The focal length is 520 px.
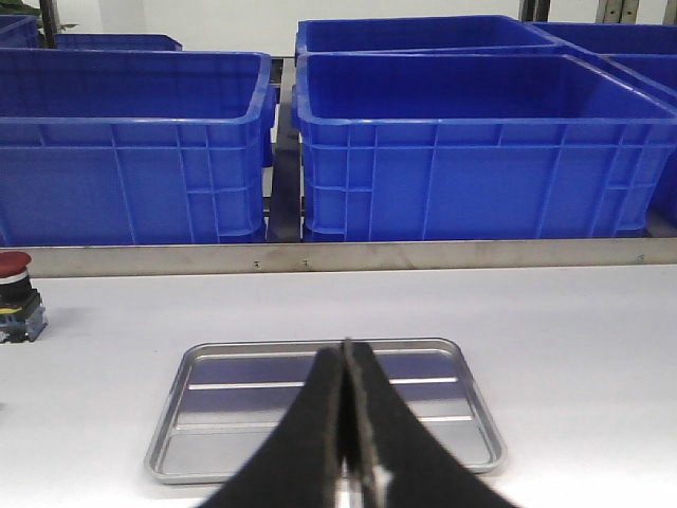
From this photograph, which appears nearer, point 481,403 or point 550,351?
point 481,403

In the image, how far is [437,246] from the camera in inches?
23.84

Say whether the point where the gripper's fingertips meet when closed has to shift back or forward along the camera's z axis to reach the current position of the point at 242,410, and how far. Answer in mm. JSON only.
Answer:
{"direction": "forward", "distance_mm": 276}

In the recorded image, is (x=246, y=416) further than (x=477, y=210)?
No

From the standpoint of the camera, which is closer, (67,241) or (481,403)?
(481,403)

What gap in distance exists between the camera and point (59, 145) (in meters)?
0.526

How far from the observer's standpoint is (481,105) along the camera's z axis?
83.6cm

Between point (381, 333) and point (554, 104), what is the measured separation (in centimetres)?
53.4

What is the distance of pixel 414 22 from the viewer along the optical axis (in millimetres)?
1080

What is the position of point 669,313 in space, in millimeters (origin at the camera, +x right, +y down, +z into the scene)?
(336, 72, 529)

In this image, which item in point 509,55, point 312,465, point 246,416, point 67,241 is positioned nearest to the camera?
point 312,465

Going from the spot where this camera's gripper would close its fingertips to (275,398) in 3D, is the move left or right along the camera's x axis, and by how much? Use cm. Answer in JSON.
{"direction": "left", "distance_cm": 4.9}

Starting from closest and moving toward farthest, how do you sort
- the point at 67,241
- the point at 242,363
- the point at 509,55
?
1. the point at 242,363
2. the point at 67,241
3. the point at 509,55

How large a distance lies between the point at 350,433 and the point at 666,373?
1.488 ft

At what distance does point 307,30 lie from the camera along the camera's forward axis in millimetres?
1021

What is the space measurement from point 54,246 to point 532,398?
0.516 metres

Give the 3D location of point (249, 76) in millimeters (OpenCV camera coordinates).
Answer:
(-132, -253, 800)

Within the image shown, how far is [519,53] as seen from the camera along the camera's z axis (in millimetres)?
820

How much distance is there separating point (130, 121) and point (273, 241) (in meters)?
0.195

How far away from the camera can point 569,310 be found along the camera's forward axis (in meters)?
0.532

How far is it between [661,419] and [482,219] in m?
0.276

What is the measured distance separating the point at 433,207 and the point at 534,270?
0.470 ft

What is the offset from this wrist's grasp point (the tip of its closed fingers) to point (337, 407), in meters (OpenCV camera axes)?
(-0.003, -0.004, -0.030)

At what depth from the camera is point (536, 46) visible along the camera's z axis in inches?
32.44

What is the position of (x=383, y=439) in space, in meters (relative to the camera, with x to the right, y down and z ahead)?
(0.007, 0.029, 0.076)

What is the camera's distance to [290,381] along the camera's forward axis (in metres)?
0.423

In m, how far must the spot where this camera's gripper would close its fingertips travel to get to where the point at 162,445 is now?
0.292
